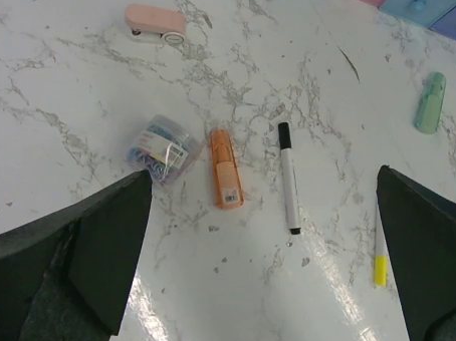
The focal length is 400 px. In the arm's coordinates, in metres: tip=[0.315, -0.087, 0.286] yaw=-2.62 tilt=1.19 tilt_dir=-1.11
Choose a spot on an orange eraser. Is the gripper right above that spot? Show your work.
Orange eraser: at (228, 190)
Spot straight below the gripper: (220, 226)
Gap right in the image ≈ 0.007 m
Gap up in the image ≈ 0.035 m
Image right, in the arm's axes = (cos(yaw), sin(yaw)) = (cos(-2.62), sin(-2.62)) = (-0.867, -0.498)
Image up, in the arm's axes = (-sin(yaw), cos(yaw)) = (0.498, -0.867)
Move = gap right * image right + gap up * image up = 0.007 * (-0.867, -0.498) + 0.035 * (0.498, -0.867) = (0.011, -0.034) m
Target = tip + move = (0.315, -0.087) + (0.011, -0.034) = (0.326, -0.121) m
Length of the move = sqrt(0.011^2 + (-0.034)^2) = 0.036 m
Lined up (within 0.02 m)? 0.036 >= 0.02, so no
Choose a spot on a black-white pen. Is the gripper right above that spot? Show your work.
Black-white pen: at (284, 127)
Spot straight below the gripper: (220, 226)
Gap right in the image ≈ 0.068 m
Gap up in the image ≈ 0.108 m
Image right, in the arm's axes = (cos(yaw), sin(yaw)) = (cos(-2.62), sin(-2.62)) = (-0.867, -0.498)
Image up, in the arm's axes = (-sin(yaw), cos(yaw)) = (0.498, -0.867)
Move = gap right * image right + gap up * image up = 0.068 * (-0.867, -0.498) + 0.108 * (0.498, -0.867) = (-0.005, -0.128) m
Target = tip + move = (0.315, -0.087) + (-0.005, -0.128) = (0.310, -0.215) m
Length of the move = sqrt((-0.005)^2 + (-0.128)^2) = 0.128 m
Lined up (within 0.02 m)? 0.128 >= 0.02, so no
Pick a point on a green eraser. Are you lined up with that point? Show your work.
Green eraser: at (427, 119)
Spot straight below the gripper: (220, 226)
Gap right in the image ≈ 0.246 m
Gap up in the image ≈ 0.129 m
Image right, in the arm's axes = (cos(yaw), sin(yaw)) = (cos(-2.62), sin(-2.62)) = (-0.867, -0.498)
Image up, in the arm's axes = (-sin(yaw), cos(yaw)) = (0.498, -0.867)
Move = gap right * image right + gap up * image up = 0.246 * (-0.867, -0.498) + 0.129 * (0.498, -0.867) = (-0.149, -0.234) m
Target = tip + move = (0.315, -0.087) + (-0.149, -0.234) = (0.166, -0.321) m
Length of the move = sqrt((-0.149)^2 + (-0.234)^2) = 0.277 m
Lined up (within 0.02 m)? 0.277 >= 0.02, so no
